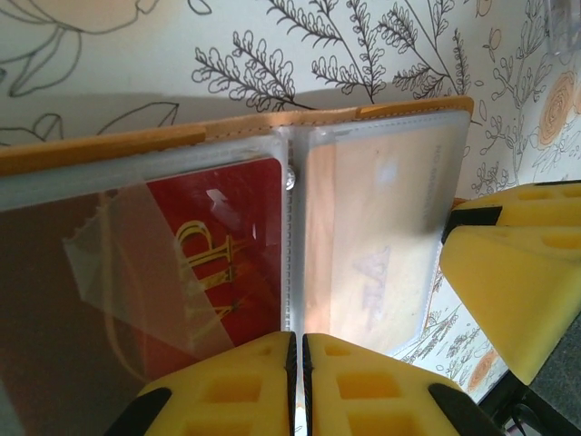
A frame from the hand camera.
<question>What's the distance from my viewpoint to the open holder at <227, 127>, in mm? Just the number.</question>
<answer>71</answer>
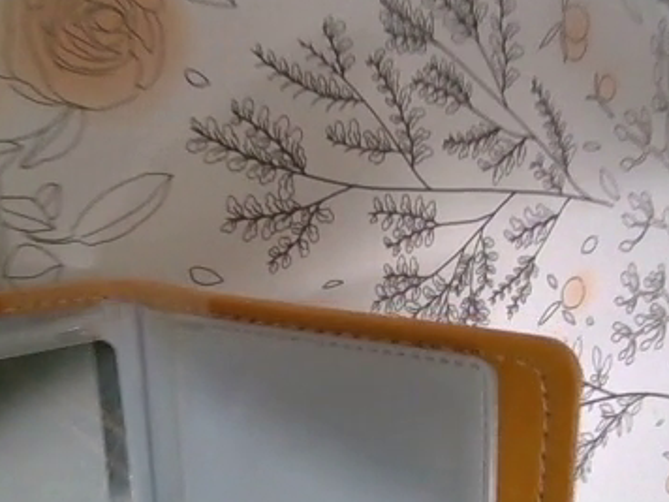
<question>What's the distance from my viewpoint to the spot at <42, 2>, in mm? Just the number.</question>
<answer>120</answer>
